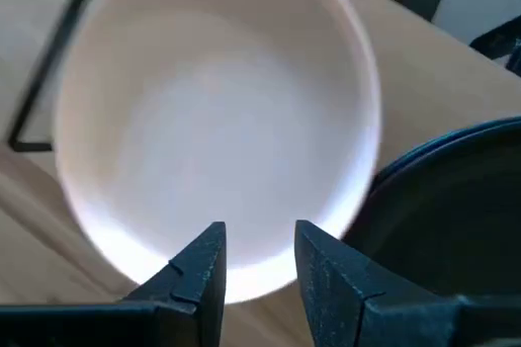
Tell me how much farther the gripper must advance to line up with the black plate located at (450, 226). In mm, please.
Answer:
57mm
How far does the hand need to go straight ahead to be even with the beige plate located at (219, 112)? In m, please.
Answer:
0.119m
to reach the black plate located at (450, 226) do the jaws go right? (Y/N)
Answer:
Y
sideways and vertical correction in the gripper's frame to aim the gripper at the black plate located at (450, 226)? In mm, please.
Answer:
106mm right, 28mm down
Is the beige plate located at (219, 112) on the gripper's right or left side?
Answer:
left
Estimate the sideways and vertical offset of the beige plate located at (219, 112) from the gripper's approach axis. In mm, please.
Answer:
18mm left, 21mm up
